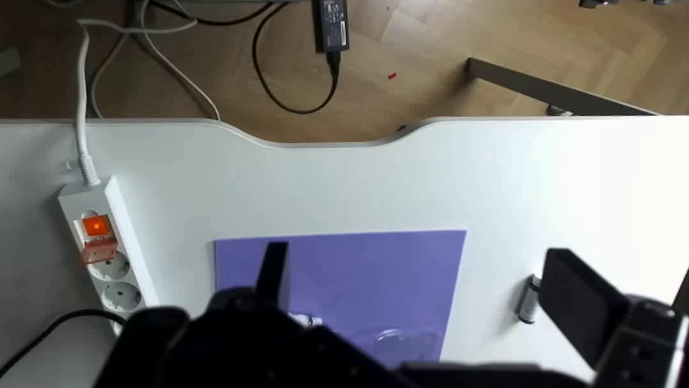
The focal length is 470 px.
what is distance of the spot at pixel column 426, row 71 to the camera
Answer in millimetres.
1299
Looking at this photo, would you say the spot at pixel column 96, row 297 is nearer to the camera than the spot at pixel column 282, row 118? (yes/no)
yes
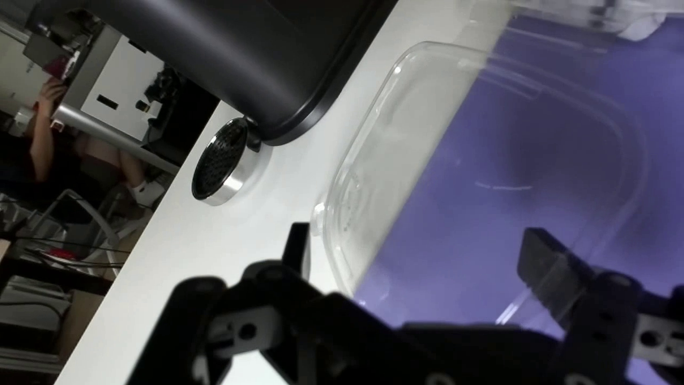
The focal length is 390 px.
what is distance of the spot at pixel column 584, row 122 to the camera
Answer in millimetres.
188
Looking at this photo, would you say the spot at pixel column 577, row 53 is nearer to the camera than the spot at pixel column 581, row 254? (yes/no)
no
